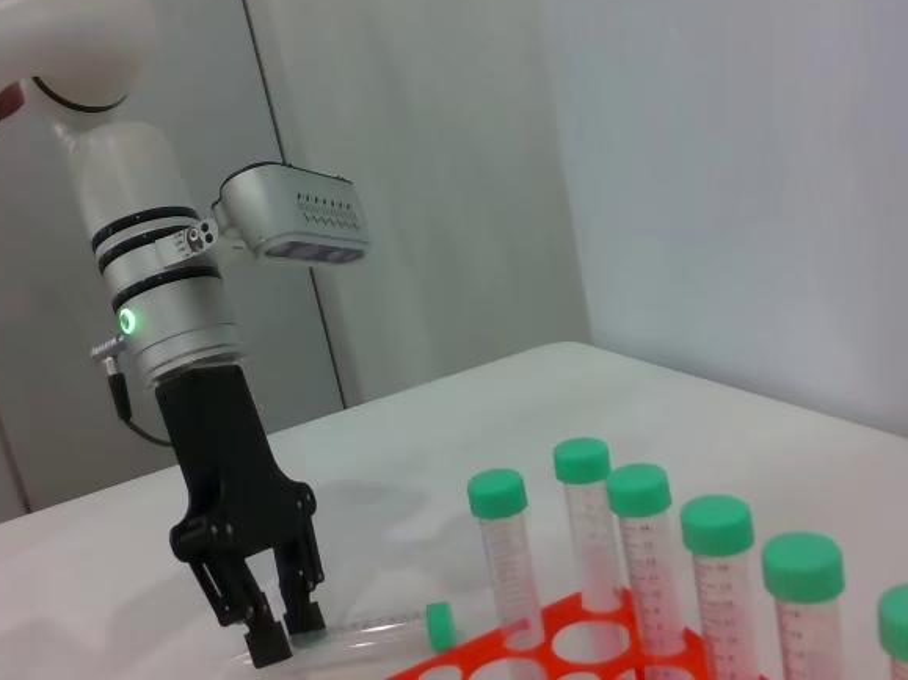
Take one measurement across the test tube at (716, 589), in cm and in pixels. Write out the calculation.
Physical span ≈ 1.5 cm
Opposite edges: (696, 592), (751, 585)
Apparent span = √((751 − 696)² + (592 − 585)²) = 55 px
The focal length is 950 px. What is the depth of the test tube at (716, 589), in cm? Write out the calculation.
Depth = focal length × physical span ÷ apparent span = 950 × 1.5 ÷ 55 = 25.9 cm
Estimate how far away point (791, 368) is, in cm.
68.2
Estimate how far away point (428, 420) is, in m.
0.806
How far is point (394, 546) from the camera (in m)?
0.594
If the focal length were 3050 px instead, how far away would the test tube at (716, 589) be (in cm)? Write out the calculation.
Depth = focal length × physical span ÷ apparent span = 3050 × 1.5 ÷ 55 = 83.2 cm
